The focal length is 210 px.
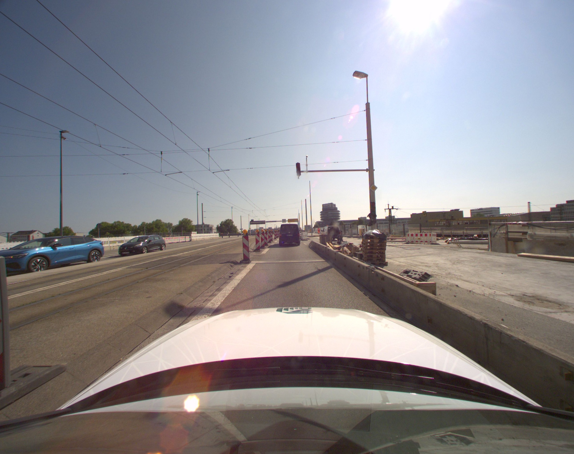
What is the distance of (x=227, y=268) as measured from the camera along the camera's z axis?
8.11 m

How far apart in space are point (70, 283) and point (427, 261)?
41.6 feet

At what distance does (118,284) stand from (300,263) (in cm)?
623

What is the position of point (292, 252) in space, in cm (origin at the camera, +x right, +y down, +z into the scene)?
(8, 166, 1362)

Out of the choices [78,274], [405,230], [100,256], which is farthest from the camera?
[405,230]

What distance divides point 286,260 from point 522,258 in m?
9.57

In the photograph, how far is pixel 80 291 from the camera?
5323 millimetres

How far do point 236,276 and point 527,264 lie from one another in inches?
396

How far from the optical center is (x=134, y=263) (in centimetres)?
1004

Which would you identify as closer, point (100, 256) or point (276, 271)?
point (276, 271)

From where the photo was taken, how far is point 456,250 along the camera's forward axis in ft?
37.7

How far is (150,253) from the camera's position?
1565 centimetres

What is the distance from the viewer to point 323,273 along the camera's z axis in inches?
282

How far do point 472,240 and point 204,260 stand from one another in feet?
81.9

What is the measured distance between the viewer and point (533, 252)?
9.90 m

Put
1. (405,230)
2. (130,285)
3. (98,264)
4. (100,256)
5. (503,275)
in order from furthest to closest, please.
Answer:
(405,230) → (100,256) → (98,264) → (503,275) → (130,285)

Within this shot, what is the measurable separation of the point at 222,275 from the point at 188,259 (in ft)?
15.5

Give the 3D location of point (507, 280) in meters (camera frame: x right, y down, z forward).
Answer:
(5.97, 1.48, 5.93)

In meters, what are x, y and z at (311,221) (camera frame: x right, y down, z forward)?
(4.67, -0.89, 47.90)

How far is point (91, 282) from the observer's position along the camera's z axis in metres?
6.32

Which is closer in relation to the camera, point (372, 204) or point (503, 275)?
point (503, 275)

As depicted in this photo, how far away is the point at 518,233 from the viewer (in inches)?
523

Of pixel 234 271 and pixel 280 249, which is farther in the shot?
pixel 280 249
